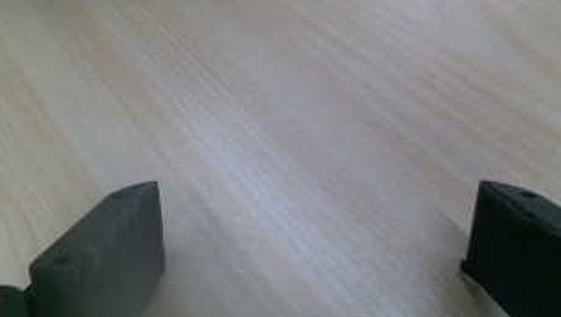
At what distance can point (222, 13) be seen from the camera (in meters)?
0.151

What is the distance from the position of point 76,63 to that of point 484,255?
5.39 inches

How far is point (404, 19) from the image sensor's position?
0.148 m

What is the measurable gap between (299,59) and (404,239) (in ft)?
0.229

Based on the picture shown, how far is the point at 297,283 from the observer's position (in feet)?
0.321

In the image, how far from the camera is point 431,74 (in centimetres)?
13.4

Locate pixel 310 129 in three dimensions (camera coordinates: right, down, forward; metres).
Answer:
(0.009, -0.009, 0.123)

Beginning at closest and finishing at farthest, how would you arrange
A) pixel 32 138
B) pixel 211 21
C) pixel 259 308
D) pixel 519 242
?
pixel 519 242
pixel 259 308
pixel 32 138
pixel 211 21

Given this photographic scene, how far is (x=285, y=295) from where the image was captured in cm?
9.6

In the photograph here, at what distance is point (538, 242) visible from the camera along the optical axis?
0.064m

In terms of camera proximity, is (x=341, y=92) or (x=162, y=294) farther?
(x=341, y=92)

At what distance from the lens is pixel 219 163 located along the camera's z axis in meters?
0.116

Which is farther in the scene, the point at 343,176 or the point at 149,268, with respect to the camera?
the point at 343,176

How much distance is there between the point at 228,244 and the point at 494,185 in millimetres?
64

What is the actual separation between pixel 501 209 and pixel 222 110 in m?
0.084

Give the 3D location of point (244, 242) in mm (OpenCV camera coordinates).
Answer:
(-9, 22, 103)

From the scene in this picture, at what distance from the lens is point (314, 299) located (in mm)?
96

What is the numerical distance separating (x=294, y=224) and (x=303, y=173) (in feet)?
0.053

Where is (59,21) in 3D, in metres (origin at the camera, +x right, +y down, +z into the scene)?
(-0.082, -0.051, 0.150)

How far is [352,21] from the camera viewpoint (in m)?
0.148

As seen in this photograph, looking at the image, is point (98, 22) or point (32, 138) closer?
point (32, 138)

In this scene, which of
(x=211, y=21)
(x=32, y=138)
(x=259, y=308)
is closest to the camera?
(x=259, y=308)

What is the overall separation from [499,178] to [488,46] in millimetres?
53
